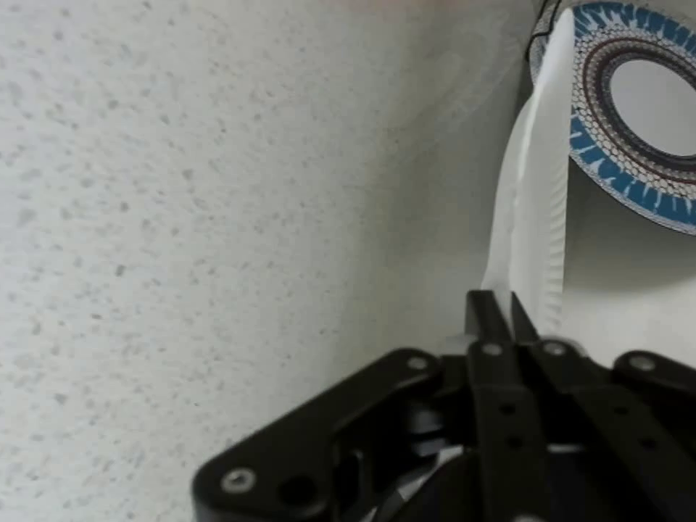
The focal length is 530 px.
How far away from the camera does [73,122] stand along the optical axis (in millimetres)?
144

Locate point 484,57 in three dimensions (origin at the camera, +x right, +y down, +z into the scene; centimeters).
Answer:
(13.6, -20.2, 51.9)

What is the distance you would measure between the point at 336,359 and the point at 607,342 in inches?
17.98

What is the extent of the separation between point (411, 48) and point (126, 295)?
25.4 centimetres

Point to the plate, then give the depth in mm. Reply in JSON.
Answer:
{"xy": [663, 109], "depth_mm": 714}

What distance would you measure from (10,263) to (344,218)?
0.613ft

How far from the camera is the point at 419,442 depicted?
0.401ft

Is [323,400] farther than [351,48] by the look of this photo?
No

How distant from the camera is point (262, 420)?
264mm

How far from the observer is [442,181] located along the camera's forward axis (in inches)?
18.46

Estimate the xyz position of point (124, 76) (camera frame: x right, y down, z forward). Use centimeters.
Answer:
(-6.3, -5.2, 15.6)

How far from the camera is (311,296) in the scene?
286mm

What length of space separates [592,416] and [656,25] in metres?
0.893

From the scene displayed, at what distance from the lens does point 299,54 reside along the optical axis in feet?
0.756

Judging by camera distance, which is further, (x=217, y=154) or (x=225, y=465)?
(x=217, y=154)

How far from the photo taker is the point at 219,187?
202mm

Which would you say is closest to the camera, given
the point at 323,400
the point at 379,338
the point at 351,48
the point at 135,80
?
the point at 323,400

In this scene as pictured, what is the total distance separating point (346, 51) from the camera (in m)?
0.267
